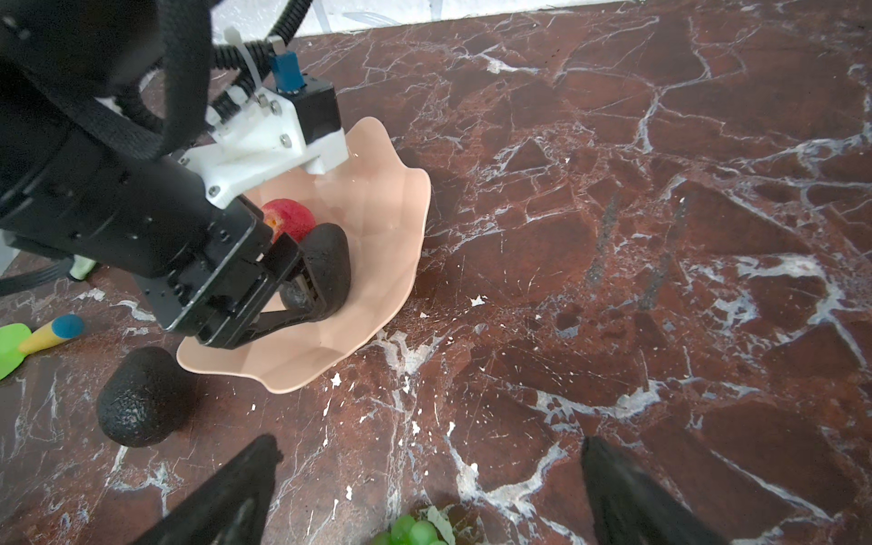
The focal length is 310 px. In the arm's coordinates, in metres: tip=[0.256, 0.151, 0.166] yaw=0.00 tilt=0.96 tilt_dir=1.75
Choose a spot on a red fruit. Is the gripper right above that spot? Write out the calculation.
Red fruit: pixel (289, 216)
Going straight down, the gripper lands at: (475, 442)
Offset right in the picture ≈ -0.153 m
Offset up in the picture ≈ 0.179 m
Picture right, in the arm's axes = (cos(yaw), sin(yaw)) = (cos(0.00), sin(0.00)) = (1.000, 0.000)
Picture up, in the arm's axes = (-sin(yaw), cos(yaw)) = (0.000, 1.000)
Move = offset right · picture right + offset up · picture up = -0.153 · (1.000, 0.000) + 0.179 · (0.000, 1.000) = (-0.153, 0.179) m
Target = tip + move = (0.256, 0.151) + (-0.153, 0.179) = (0.103, 0.330) m
Length of the move = √((-0.153)² + 0.179²) = 0.235 m
Lined up (within 0.02 m)? 0.235 ≥ 0.02, so no
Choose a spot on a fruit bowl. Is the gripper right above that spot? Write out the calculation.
Fruit bowl: pixel (370, 195)
Going straight down, the gripper lands at: (475, 442)
Offset right in the picture ≈ -0.087 m
Offset up in the picture ≈ 0.215 m
Picture right, in the arm's axes = (cos(yaw), sin(yaw)) = (cos(0.00), sin(0.00)) = (1.000, 0.000)
Picture up, in the arm's axes = (-sin(yaw), cos(yaw)) = (0.000, 1.000)
Move = offset right · picture right + offset up · picture up = -0.087 · (1.000, 0.000) + 0.215 · (0.000, 1.000) = (-0.087, 0.215) m
Target = tip + move = (0.256, 0.151) + (-0.087, 0.215) = (0.169, 0.366) m
Length of the move = √((-0.087)² + 0.215²) = 0.232 m
Lined up (within 0.02 m)? 0.232 ≥ 0.02, so no
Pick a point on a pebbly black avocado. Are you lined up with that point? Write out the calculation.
Pebbly black avocado: pixel (146, 398)
Going straight down, the gripper lands at: (475, 442)
Offset right in the picture ≈ -0.264 m
Offset up in the picture ≈ 0.033 m
Picture right, in the arm's axes = (cos(yaw), sin(yaw)) = (cos(0.00), sin(0.00)) = (1.000, 0.000)
Picture up, in the arm's axes = (-sin(yaw), cos(yaw)) = (0.000, 1.000)
Move = offset right · picture right + offset up · picture up = -0.264 · (1.000, 0.000) + 0.033 · (0.000, 1.000) = (-0.264, 0.033) m
Target = tip + move = (0.256, 0.151) + (-0.264, 0.033) = (-0.008, 0.184) m
Length of the move = √((-0.264)² + 0.033²) = 0.266 m
Lined up (within 0.02 m)? 0.266 ≥ 0.02, so no
